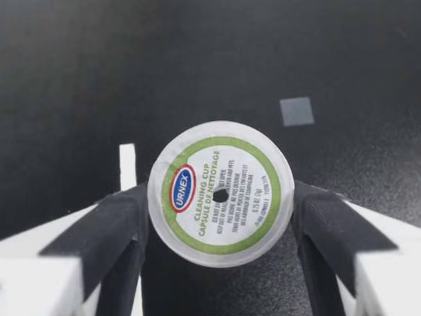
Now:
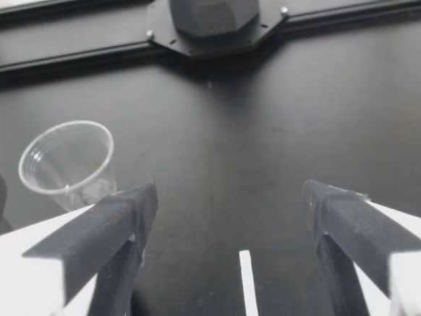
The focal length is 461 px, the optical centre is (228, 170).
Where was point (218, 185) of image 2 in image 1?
[97, 37]
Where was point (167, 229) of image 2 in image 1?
[9, 109]
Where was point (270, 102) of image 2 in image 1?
out of view
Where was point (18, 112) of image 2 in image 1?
out of view
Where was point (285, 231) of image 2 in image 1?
[199, 121]
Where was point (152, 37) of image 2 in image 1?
out of view
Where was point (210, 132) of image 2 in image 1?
out of view
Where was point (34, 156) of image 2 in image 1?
out of view
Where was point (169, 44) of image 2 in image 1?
out of view
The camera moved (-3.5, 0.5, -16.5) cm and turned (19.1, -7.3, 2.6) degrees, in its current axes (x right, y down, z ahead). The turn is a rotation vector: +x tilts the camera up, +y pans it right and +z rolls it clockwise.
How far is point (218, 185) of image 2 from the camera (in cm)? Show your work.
Same point in image 1: (97, 37)
Lens distortion: small
With the camera's turn undone = (97, 37) rotated by (-19.1, 7.3, -2.6) degrees = (160, 200)
Disparity in x = 160 - 218 = -58 px
Pixels from centre = 160 - 228 = -68 px
Depth = (focal length * move right - pixels from centre * move ahead) / disparity = (461 * (-3.5) - (-68) * (-16.5)) / (-58) = (-1613.5 - 1122) / (-58) = -2735.5 / (-58) = 47.2 cm
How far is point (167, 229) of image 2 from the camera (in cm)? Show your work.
Same point in image 1: (9, 109)
Lens distortion: small
With the camera's turn undone = (9, 109) rotated by (-19.1, 7.3, -2.6) degrees = (76, 272)
Disparity in x = 76 - 167 = -91 px
Pixels from centre = 76 - 228 = -152 px
Depth = (focal length * move right - pixels from centre * move ahead) / disparity = (461 * (-3.5) - (-152) * (-16.5)) / (-91) = (-1613.5 - 2508) / (-91) = -4121.5 / (-91) = 45.3 cm
